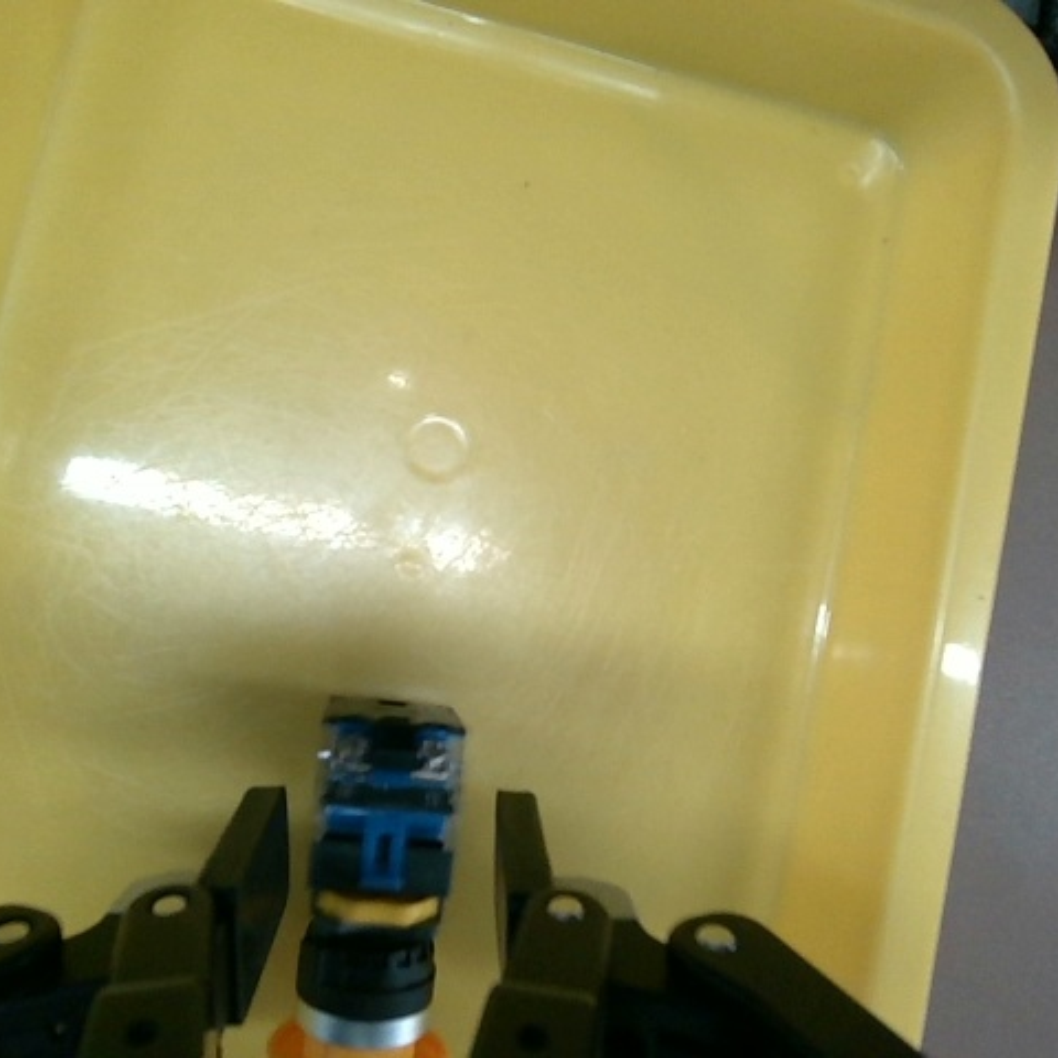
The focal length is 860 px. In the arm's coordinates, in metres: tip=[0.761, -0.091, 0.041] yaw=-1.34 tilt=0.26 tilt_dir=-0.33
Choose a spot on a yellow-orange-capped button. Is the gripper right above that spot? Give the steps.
Yellow-orange-capped button: at (389, 776)
Spot straight below the gripper: (393, 836)
Gap right in the image ≈ -0.001 m
Gap up in the image ≈ 0.013 m
Image right, in the arm's axes = (cos(yaw), sin(yaw)) = (cos(-1.34), sin(-1.34)) = (0.229, -0.973)
Image up, in the arm's axes = (-sin(yaw), cos(yaw)) = (0.973, 0.229)
Move = gap right × image right + gap up × image up = -0.001 × (0.229, -0.973) + 0.013 × (0.973, 0.229) = (0.012, 0.004) m
Goal = tip + move = (0.761, -0.091) + (0.012, 0.004) = (0.773, -0.087) m
Distance to move = √(0.012² + 0.004²) = 0.013 m
Lined up (within 0.02 m)? 0.013 < 0.02, so yes
